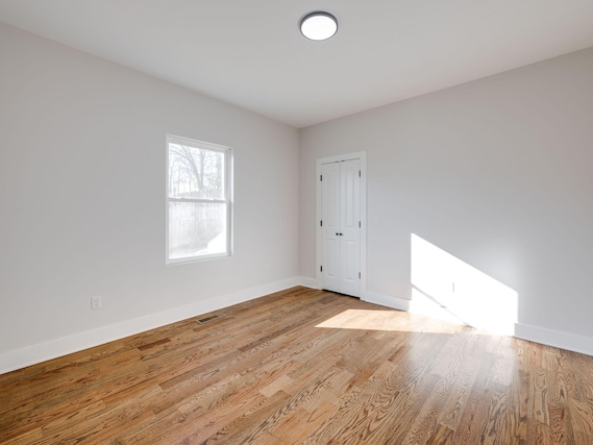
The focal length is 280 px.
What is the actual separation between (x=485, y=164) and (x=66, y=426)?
13.6ft

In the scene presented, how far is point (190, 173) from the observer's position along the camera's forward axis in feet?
11.6

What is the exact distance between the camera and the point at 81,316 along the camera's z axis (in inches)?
105

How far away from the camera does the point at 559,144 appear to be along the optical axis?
258 cm

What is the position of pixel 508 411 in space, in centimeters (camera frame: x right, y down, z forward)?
(138, 123, 176)

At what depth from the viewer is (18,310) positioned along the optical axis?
2.36m

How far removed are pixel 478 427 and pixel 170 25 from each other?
3.58m

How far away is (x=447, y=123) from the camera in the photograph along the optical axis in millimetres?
3274

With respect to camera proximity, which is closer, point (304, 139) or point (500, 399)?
point (500, 399)

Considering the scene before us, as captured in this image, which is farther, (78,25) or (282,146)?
(282,146)

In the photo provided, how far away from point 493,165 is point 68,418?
4.19 meters

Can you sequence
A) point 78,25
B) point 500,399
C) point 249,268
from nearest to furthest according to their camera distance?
1. point 500,399
2. point 78,25
3. point 249,268

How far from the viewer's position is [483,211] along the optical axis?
9.90 feet

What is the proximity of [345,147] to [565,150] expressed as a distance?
8.29ft

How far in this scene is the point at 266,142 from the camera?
14.3 feet

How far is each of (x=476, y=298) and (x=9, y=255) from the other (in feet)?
14.7

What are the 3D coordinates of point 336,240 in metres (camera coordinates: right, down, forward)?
(0.65, 0.29, 4.46)

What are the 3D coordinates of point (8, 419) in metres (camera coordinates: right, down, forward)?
(-1.78, 1.22, 1.77)

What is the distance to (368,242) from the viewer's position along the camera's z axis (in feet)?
13.2

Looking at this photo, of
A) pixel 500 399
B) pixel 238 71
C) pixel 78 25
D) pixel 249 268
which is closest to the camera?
pixel 500 399

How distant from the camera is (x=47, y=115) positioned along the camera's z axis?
2.49m

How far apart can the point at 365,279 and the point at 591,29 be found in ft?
11.1

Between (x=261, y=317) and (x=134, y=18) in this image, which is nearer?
(x=134, y=18)
